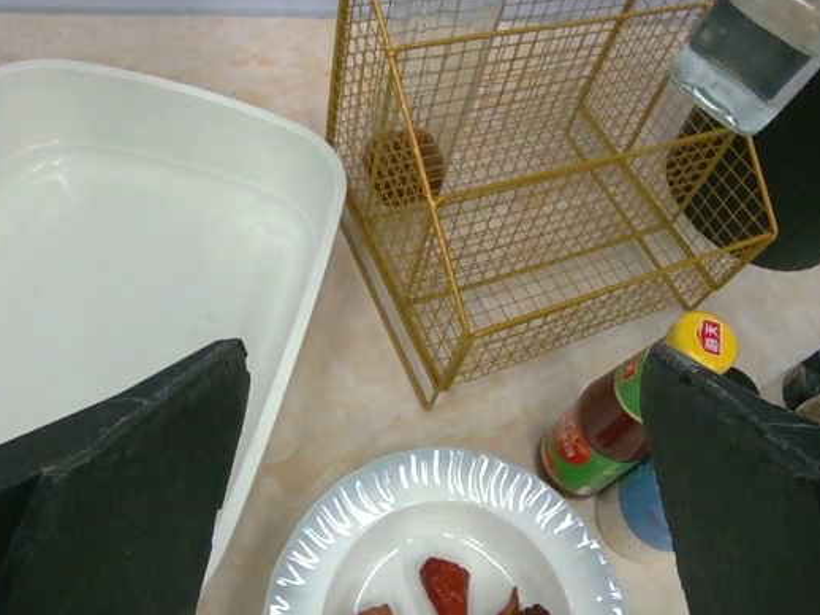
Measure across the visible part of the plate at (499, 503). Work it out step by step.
Physical size ≈ 19.1 cm
Opposite edges: (284, 550), (603, 550)
Apparent size = 603 − 284 = 319 px
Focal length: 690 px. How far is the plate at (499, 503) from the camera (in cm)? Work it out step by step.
Distance = focal length × physical size / apparent size = 690 × 19.1 / 319 = 41.3 cm
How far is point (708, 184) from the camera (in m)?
0.599
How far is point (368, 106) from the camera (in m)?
0.446
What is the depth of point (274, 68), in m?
0.645
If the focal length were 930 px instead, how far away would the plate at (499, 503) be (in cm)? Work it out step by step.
Distance = focal length × physical size / apparent size = 930 × 19.1 / 319 = 55.7 cm
